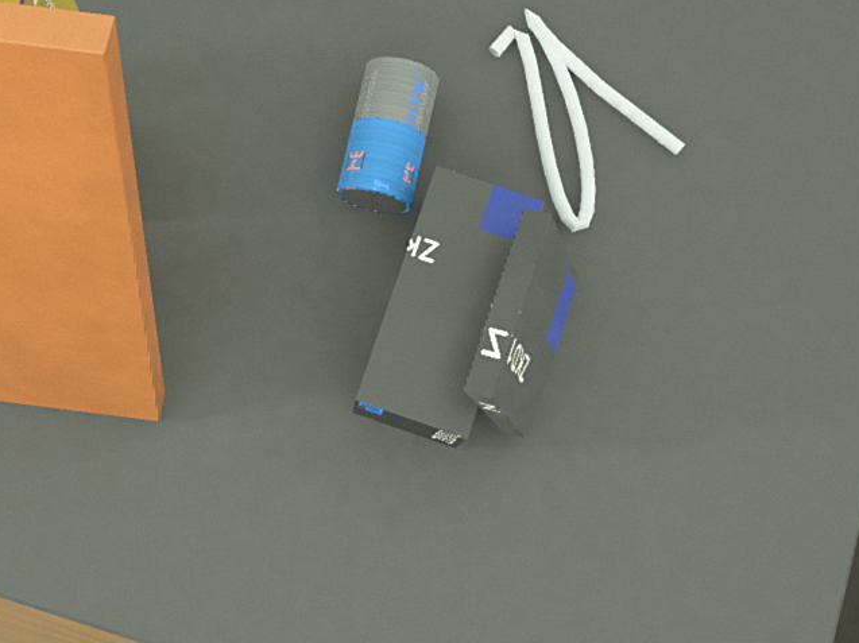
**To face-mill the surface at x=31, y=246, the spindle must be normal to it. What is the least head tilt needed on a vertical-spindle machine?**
70 degrees

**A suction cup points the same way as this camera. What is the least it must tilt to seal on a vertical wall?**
79 degrees

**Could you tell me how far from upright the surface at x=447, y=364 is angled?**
90 degrees

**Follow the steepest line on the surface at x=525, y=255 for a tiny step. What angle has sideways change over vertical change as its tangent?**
70 degrees

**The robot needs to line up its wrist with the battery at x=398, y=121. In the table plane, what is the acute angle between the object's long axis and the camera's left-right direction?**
78 degrees

